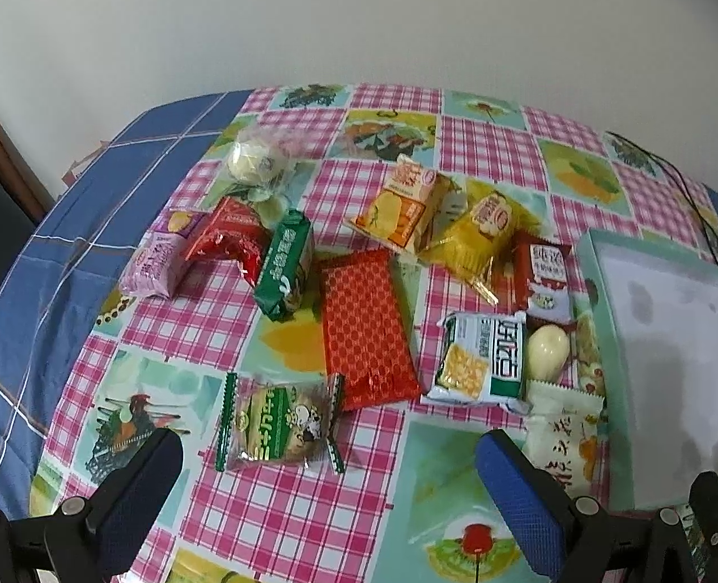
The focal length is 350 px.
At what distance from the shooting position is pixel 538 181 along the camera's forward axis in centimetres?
33.4

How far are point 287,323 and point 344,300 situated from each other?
0.046m

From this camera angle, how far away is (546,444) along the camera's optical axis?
0.576 ft

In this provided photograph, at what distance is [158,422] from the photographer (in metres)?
0.209

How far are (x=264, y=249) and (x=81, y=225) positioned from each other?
1.065 ft

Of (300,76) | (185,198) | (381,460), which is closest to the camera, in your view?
(381,460)

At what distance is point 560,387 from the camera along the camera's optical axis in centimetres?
20.1

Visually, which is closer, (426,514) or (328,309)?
(426,514)

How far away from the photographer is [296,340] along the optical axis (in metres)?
0.244

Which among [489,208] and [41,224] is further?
[41,224]

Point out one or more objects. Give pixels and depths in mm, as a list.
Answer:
- green cookie packet (280, 425): 189 mm

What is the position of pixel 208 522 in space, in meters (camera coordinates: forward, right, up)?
(0.168, -0.092, -0.142)

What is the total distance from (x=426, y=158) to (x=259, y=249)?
214mm

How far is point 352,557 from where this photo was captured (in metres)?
0.155

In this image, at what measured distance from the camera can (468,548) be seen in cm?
15.5

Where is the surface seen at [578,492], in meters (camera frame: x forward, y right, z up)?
(0.153, 0.137, -0.114)

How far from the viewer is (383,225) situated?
268mm

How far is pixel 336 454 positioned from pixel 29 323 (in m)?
0.382
